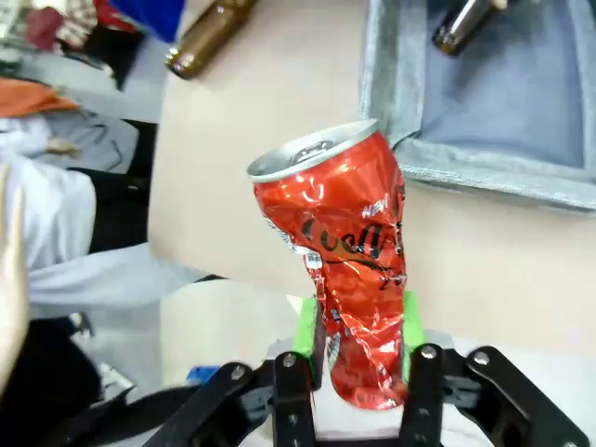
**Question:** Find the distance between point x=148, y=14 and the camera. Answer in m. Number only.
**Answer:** 0.503

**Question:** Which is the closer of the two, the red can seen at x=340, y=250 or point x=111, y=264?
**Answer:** red can seen at x=340, y=250

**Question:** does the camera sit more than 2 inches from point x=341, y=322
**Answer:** Yes.

